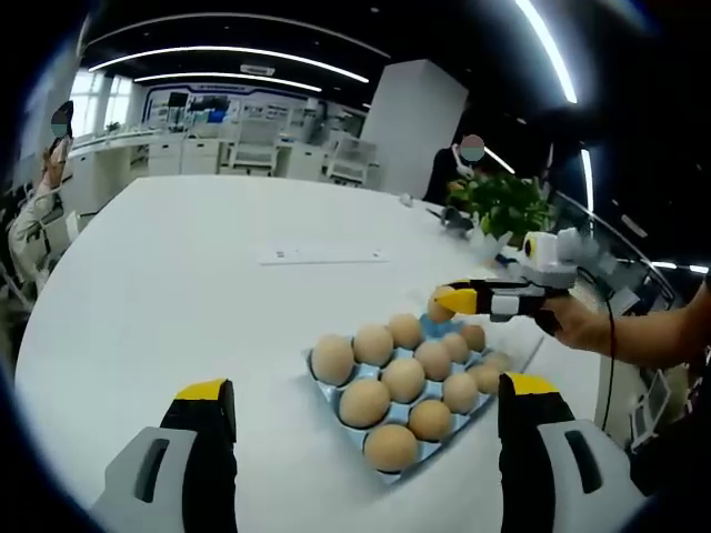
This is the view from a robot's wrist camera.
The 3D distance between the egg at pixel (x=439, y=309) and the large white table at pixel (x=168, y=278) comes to 37.9 cm.
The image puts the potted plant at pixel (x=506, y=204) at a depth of 63.6 cm.
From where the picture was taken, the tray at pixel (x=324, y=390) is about 18.5 cm away.
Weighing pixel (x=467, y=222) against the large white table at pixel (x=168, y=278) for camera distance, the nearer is the large white table at pixel (x=168, y=278).
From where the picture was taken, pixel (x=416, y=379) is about 19.8 cm away.
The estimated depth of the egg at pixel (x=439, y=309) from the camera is 27.5 cm.
